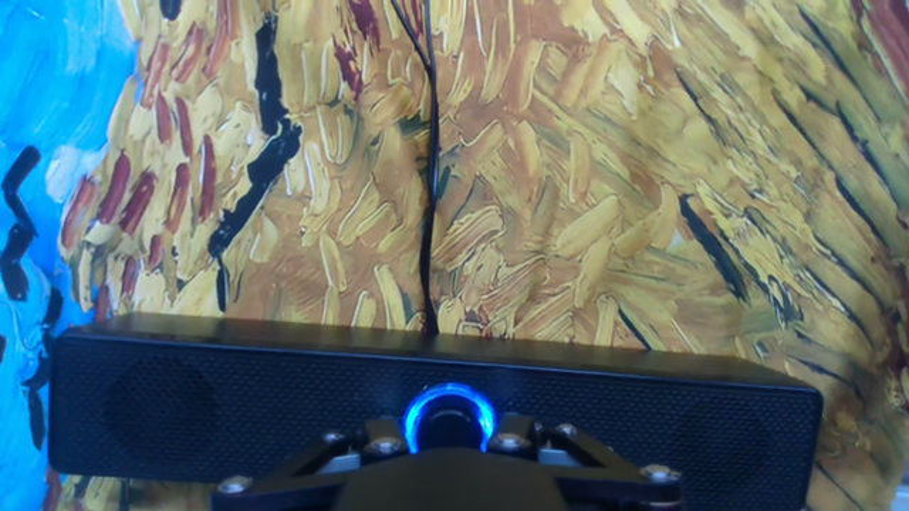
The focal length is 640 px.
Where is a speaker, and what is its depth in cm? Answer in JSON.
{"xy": [193, 398], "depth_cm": 25.2}
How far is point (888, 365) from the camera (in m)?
0.332
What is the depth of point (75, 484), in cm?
30.5
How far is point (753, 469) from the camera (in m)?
0.273
